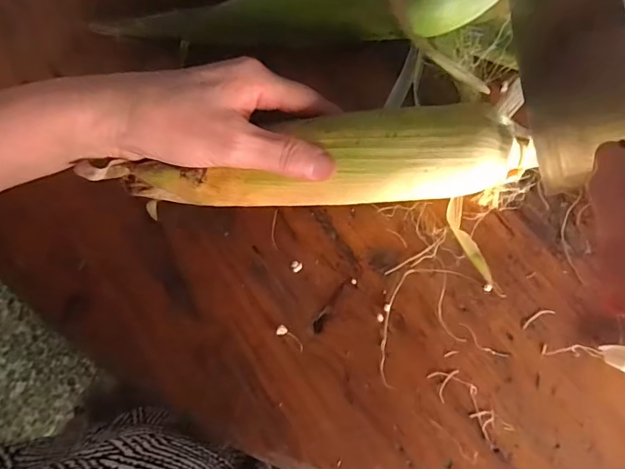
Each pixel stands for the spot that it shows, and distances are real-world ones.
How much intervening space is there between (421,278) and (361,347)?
0.064 metres

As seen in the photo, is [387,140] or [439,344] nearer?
[387,140]

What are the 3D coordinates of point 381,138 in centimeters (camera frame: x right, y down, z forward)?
(4.1, -5.7, 27.4)

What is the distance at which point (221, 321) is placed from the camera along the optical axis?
313 mm

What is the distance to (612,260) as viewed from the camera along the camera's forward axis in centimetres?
20.2

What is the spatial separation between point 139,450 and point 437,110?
28.2cm

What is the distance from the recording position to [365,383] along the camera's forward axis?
0.305m

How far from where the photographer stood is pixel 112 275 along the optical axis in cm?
32.1

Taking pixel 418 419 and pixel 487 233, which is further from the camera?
pixel 487 233

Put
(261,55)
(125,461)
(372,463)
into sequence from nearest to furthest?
(125,461) < (372,463) < (261,55)

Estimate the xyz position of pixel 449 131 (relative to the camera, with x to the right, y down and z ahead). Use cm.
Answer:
(8.5, -6.4, 28.9)

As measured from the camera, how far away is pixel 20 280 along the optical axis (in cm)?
32.0

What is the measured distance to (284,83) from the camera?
0.273m

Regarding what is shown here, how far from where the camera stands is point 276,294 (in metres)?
0.318

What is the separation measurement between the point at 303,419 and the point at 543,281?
0.631 feet

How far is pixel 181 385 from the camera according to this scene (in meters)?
0.305

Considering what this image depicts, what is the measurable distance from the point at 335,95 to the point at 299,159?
100mm

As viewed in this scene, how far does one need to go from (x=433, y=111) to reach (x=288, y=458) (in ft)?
0.797

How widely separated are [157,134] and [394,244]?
0.174 m

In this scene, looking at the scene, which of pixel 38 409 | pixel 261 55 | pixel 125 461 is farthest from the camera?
pixel 38 409

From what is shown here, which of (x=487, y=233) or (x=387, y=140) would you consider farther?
(x=487, y=233)

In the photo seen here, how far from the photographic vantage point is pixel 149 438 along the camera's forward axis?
28.9 centimetres

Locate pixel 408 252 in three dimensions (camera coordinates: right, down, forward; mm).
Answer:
(68, 12, 326)
